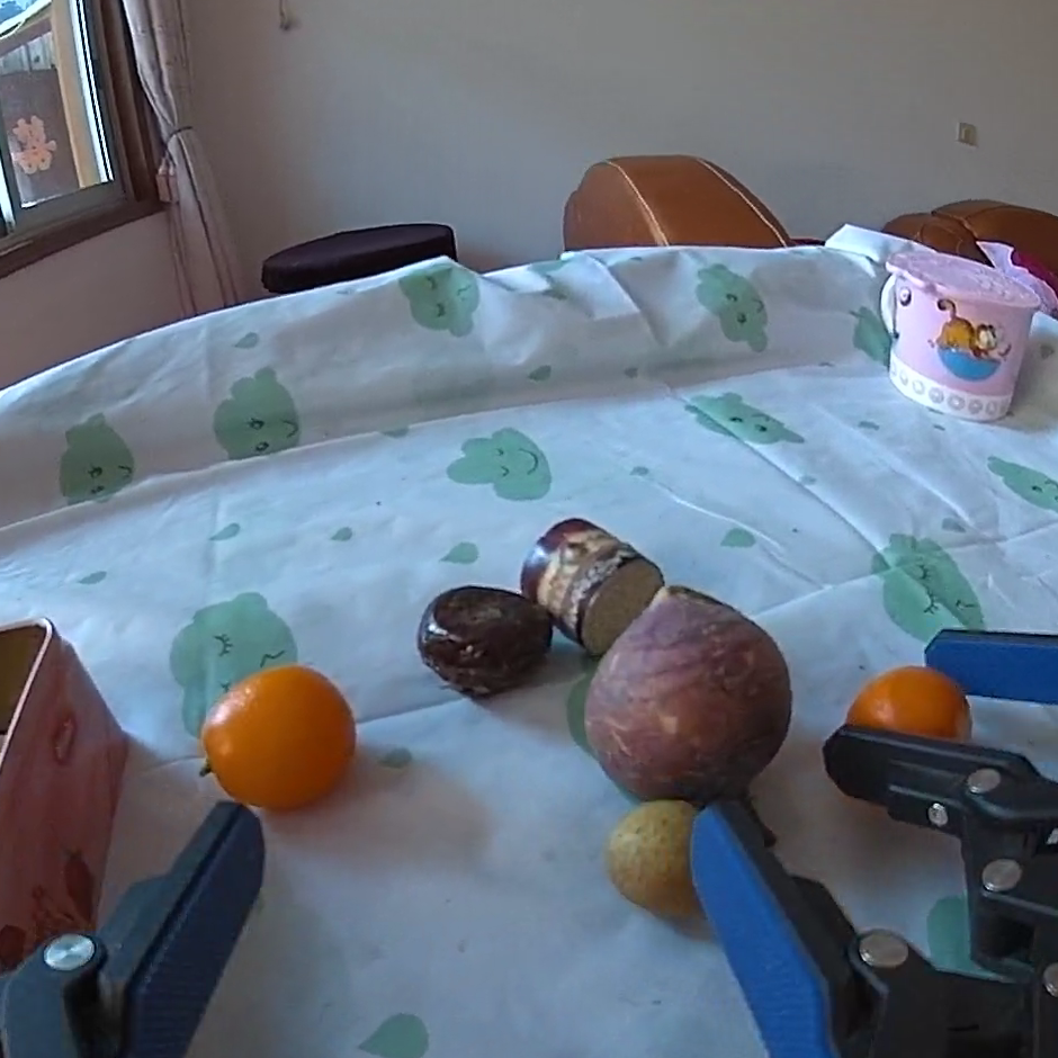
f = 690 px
Input: Scrolling through this picture from its upper end, which of the small brown-green round fruit near (653, 839) or the dark wrinkled fruit near (484, 640) do you come across first?
Output: the dark wrinkled fruit
Input: Is it untrue that the dark wrinkled fruit near (484, 640) is not right of the dark purple-brown fruit near (691, 702)?
Output: no
Input: Would sliding the small brown-green round fruit near (653, 839) leftward in the image start closing the horizontal gap to the dark wrinkled fruit near (484, 640)?
Output: yes
